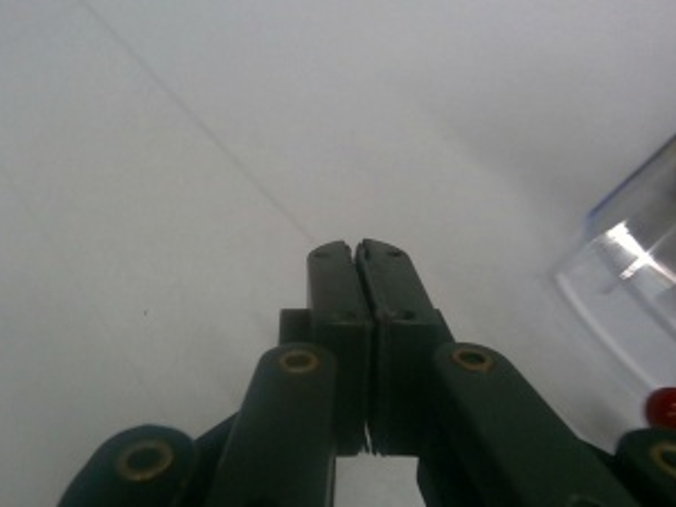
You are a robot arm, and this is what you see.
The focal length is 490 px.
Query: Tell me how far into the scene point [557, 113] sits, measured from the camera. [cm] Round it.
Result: about 25 cm
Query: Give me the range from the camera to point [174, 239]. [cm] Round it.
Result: about 22 cm
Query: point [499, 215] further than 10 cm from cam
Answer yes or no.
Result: yes
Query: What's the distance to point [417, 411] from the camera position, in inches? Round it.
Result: about 3 in
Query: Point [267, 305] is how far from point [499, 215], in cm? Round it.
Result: about 11 cm
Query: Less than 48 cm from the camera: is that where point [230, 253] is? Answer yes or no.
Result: yes
